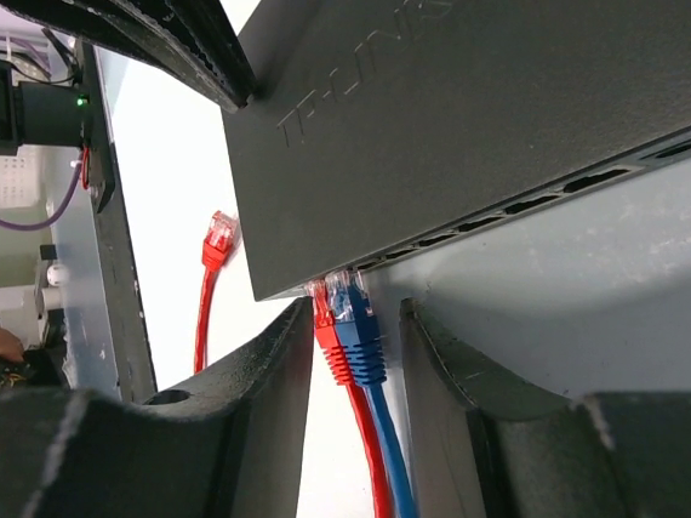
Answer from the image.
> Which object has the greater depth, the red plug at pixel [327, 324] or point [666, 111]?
red plug at pixel [327, 324]
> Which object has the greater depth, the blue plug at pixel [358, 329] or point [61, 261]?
point [61, 261]
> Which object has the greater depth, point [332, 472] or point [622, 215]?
point [332, 472]
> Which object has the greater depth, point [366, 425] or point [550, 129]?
point [366, 425]
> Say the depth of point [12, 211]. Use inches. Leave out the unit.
35.7
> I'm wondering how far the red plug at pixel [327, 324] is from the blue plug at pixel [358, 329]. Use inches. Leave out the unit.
0.5
